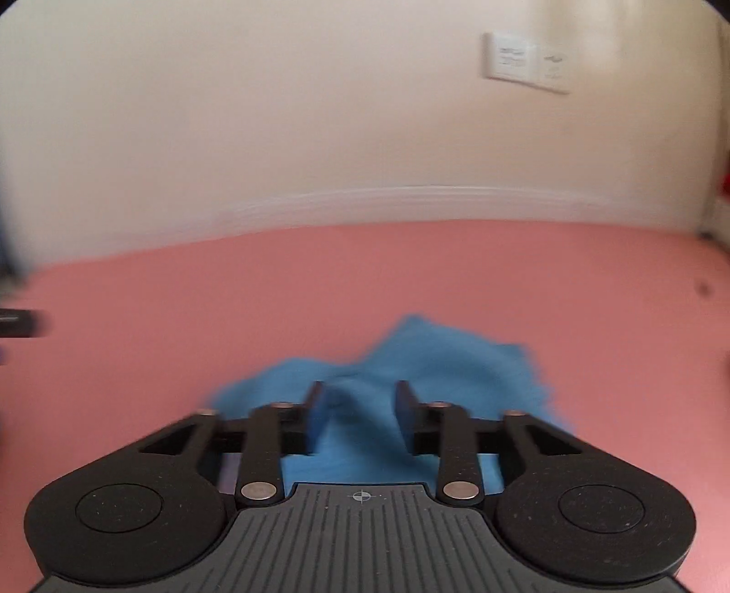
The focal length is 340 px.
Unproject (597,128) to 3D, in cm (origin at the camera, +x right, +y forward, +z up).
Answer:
(46.1, 48.4, 36.7)

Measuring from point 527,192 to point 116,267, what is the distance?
2.771 feet

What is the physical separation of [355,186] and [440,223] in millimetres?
175

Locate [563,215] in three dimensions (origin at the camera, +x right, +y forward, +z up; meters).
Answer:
(0.411, 0.600, 0.205)

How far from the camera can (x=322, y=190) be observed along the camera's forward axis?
22.45 inches

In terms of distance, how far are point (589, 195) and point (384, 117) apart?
1.458 feet

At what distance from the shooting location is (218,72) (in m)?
0.426

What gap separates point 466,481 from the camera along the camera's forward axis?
6.1 centimetres

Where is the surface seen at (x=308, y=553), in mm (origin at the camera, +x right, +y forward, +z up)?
(-8, 43, -36)

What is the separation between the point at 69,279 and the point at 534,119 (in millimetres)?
1048

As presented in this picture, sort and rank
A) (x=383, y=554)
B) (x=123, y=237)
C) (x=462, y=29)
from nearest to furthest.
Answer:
(x=383, y=554), (x=462, y=29), (x=123, y=237)

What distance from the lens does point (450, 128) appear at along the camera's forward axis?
50.6cm

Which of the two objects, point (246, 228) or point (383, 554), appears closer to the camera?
point (383, 554)

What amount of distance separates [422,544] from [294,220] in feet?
1.986

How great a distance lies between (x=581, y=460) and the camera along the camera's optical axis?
6.1 cm

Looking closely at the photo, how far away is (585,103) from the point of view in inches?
18.00

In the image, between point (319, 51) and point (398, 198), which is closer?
point (319, 51)

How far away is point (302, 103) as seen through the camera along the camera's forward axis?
1.566 feet

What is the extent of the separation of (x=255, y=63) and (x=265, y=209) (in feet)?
0.869

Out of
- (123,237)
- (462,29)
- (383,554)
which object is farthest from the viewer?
(123,237)

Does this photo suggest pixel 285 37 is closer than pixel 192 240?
Yes

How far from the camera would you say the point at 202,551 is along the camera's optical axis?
4.1 cm

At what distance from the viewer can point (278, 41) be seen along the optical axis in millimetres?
407
